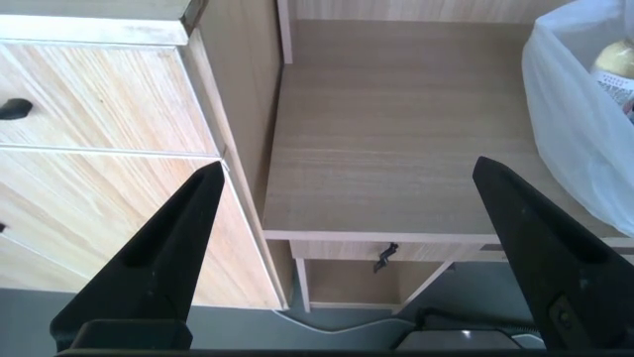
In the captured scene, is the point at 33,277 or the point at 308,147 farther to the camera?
the point at 33,277

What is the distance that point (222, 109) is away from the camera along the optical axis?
30.2cm

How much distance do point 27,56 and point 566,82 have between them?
1.899ft

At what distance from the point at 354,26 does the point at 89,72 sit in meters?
0.537

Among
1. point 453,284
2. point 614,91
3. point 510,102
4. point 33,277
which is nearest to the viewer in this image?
point 614,91

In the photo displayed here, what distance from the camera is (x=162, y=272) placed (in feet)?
0.273

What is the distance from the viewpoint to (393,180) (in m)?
0.461

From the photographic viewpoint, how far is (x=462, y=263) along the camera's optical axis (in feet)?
3.751

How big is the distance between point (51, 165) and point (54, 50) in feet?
0.631

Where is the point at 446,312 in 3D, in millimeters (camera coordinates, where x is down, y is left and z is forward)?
(409, -423, 1055)

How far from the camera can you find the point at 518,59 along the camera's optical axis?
2.022 ft

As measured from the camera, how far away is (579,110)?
1.344ft

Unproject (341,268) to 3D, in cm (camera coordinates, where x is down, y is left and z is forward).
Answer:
(25.1, -7.8, 100.2)

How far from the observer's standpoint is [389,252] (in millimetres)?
461

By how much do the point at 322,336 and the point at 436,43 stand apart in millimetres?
866

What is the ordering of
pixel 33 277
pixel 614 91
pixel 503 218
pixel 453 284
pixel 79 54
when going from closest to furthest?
pixel 503 218 → pixel 79 54 → pixel 614 91 → pixel 33 277 → pixel 453 284

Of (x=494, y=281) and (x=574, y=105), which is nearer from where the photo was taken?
(x=574, y=105)

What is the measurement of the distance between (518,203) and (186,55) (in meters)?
0.237

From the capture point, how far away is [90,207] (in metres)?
0.461

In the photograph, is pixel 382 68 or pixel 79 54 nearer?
pixel 79 54

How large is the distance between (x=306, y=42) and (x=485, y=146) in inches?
14.92

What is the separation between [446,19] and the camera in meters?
0.666

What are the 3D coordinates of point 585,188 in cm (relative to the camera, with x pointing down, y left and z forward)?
(0.2, -34.4, 41.0)
